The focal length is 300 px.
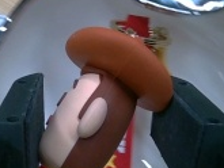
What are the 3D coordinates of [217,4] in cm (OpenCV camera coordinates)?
(3.5, -2.7, 10.4)

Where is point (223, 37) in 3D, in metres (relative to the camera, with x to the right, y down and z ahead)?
(0.045, -0.019, 0.127)

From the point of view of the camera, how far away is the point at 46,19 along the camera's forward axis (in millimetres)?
143

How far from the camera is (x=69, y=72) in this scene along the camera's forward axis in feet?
0.584

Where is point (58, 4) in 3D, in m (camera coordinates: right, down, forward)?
(-0.025, -0.037, 0.138)

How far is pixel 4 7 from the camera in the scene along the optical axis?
0.266m

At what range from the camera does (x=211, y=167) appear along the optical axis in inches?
3.05

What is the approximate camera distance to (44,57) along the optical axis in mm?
162

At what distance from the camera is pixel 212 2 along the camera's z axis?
0.104 metres

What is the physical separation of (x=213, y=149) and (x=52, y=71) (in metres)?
0.115

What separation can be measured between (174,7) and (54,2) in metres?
0.057

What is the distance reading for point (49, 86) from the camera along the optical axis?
17.6cm

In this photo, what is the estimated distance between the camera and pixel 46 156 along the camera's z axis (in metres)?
0.085

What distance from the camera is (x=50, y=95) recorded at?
0.178 metres
